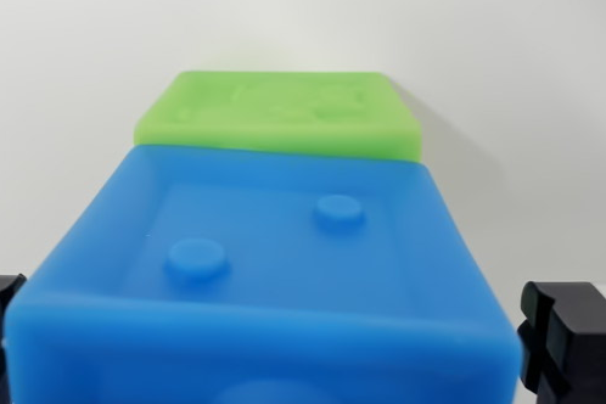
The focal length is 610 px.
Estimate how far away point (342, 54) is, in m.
0.159
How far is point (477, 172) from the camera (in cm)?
16.8
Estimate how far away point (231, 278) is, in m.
0.072
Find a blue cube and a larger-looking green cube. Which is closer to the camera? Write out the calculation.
Blue cube: at (228, 284), depth ≈ 7.1 cm
Larger-looking green cube: at (320, 113), depth ≈ 12.5 cm
Comparison: 7.1 < 12.5
Closer: blue cube
